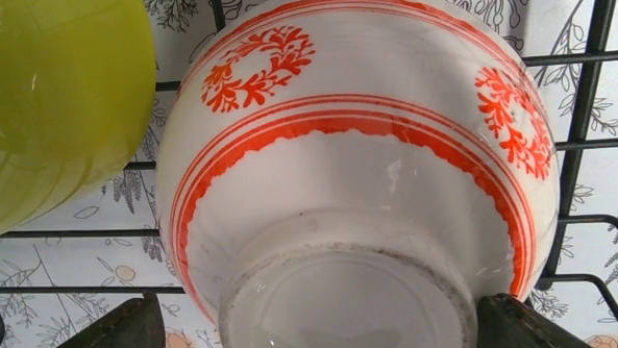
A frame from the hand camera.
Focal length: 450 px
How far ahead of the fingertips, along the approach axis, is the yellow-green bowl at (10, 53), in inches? Something like 0.7 inches.
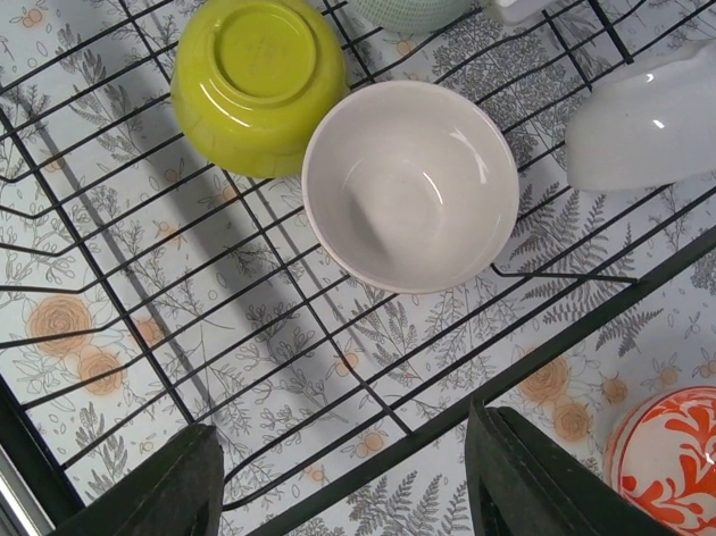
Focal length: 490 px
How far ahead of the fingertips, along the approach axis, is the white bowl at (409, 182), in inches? Something like 9.2 inches.
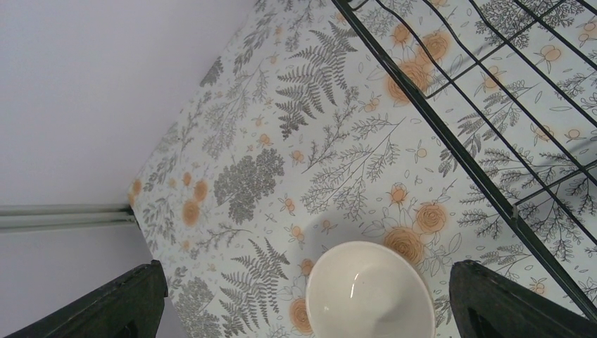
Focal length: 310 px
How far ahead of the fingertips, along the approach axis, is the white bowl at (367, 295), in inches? Something like 6.2 inches.
